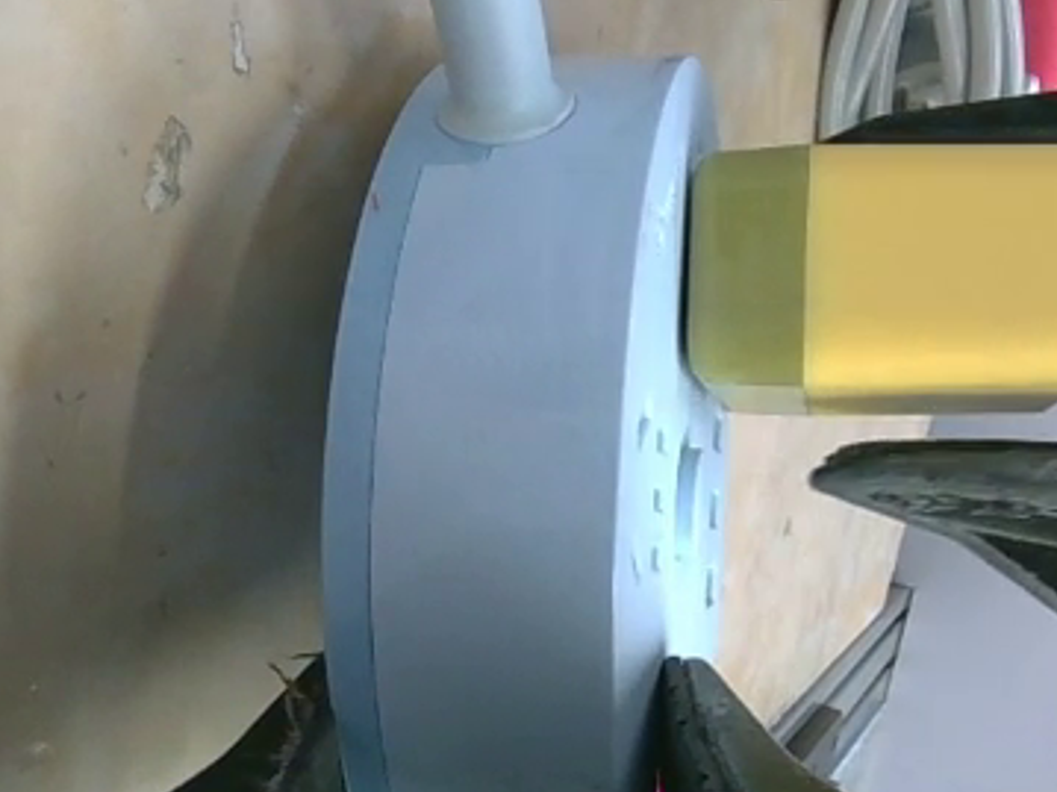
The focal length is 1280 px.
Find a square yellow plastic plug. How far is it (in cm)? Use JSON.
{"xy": [899, 263], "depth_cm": 13.8}
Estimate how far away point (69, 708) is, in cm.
13.0
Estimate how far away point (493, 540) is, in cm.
11.4
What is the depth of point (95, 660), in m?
0.132
